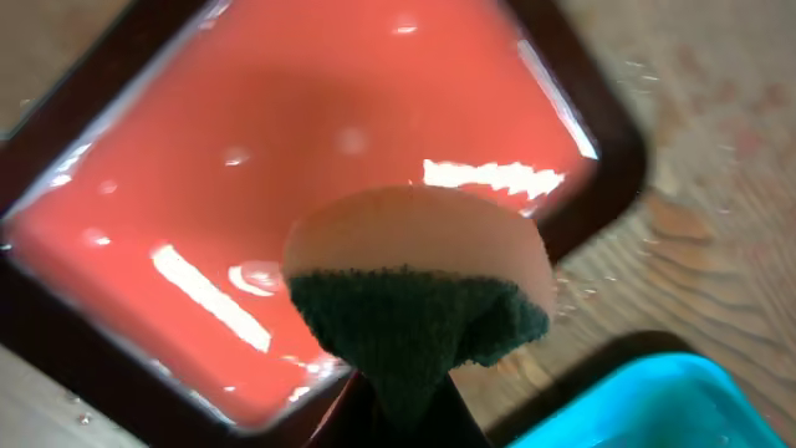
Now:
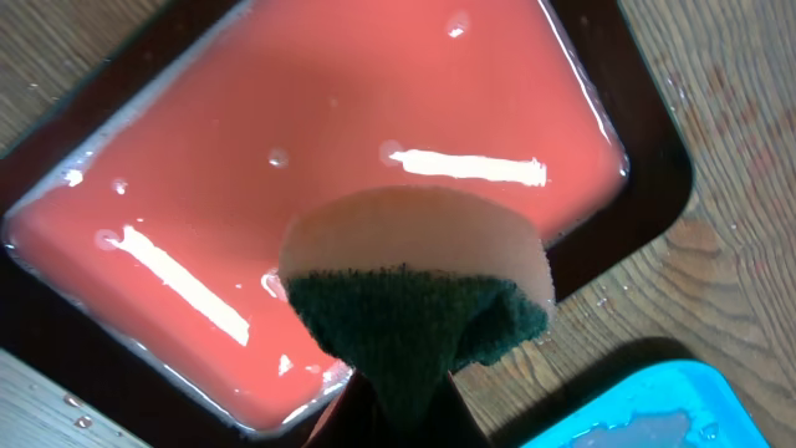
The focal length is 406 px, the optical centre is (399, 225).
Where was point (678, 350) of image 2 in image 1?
[675, 343]
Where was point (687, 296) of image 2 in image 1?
[679, 287]
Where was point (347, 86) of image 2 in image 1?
[309, 85]
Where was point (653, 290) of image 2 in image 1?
[642, 281]
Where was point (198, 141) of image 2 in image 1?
[172, 144]
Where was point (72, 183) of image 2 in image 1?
[61, 188]
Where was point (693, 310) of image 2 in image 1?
[688, 301]
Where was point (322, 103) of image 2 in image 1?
[286, 103]
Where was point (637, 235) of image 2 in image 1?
[606, 219]
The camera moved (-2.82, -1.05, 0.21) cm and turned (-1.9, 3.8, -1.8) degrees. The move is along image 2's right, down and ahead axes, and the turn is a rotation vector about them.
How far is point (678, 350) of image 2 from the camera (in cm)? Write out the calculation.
Match in image 1: (675, 343)
Lens distortion: small
Corrected for the turn = (675, 343) rotated by (1.9, -3.8, 1.8) degrees = (632, 332)
Shift in x = 632 − 678 = -46 px
Pixels from centre = 632 − 399 = 233 px
Depth = (focal length × move right − pixels from centre × move ahead) / shift = (406 × (-2.82) − 233 × 0.21) / (-46) = (-1144.92 − 48.93) / (-46) = -1193.85 / (-46) = 26.0 cm
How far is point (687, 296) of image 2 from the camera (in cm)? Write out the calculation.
Match in image 1: (679, 287)
Lens distortion: small
Corrected for the turn = (679, 287) rotated by (1.9, -3.8, 1.8) degrees = (638, 279)
Shift in x = 638 − 687 = -49 px
Pixels from centre = 638 − 399 = 239 px
Depth = (focal length × move right − pixels from centre × move ahead) / shift = (406 × (-2.82) − 239 × 0.21) / (-49) = (-1144.92 − 50.19) / (-49) = -1195.11 / (-49) = 24.4 cm
